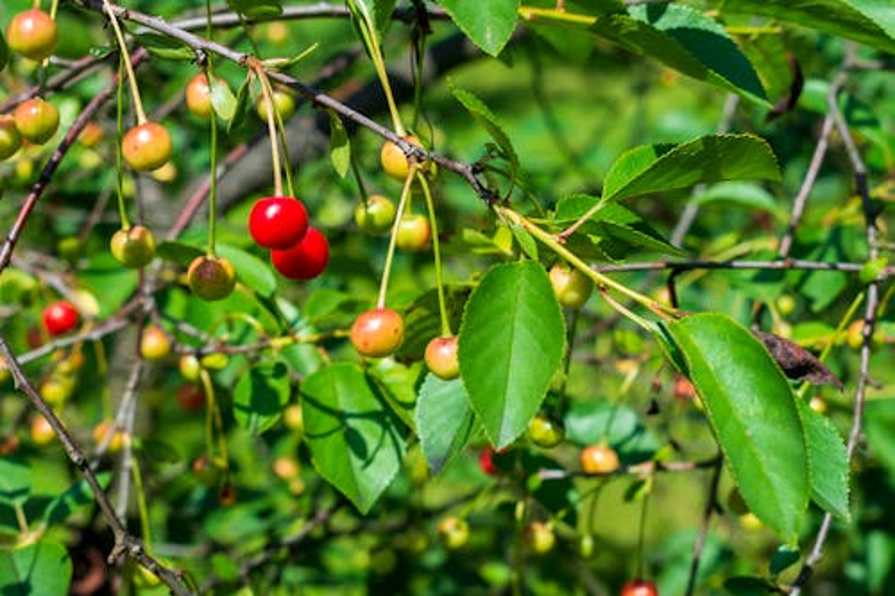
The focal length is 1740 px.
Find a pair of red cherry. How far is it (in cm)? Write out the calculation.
Location: (289, 237)
Edges: (258, 199), (319, 274)
Span in pixels = √((319 - 258)² + (274 - 199)²) = 97 px
True span ≈ 2.6 cm
Distance = focal length · true span / span in pixels = 1740 · 2.6 / 97 = 46.6 cm
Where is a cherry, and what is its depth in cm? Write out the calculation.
Location: (303, 256)
Edges: (278, 271), (328, 244)
Span in pixels = √((328 - 278)² + (271 - 244)²) = 57 px
True span ≈ 1.6 cm
Distance = focal length · true span / span in pixels = 1740 · 1.6 / 57 = 48.8 cm
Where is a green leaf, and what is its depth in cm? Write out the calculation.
Location: (749, 416)
Edges: (704, 314), (797, 534)
Span in pixels = √((797 - 704)² + (534 - 314)²) = 239 px
True span ≈ 5.8 cm
Distance = focal length · true span / span in pixels = 1740 · 5.8 / 239 = 42.2 cm
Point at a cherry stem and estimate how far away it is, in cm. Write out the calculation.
Location: (435, 255)
Edges: (421, 172), (448, 335)
Span in pixels = √((448 - 421)² + (335 - 172)²) = 165 px
True span ≈ 4.4 cm
Distance = focal length · true span / span in pixels = 1740 · 4.4 / 165 = 46.4 cm
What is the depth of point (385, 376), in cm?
55.7
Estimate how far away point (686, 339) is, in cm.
43.2
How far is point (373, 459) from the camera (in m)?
0.54
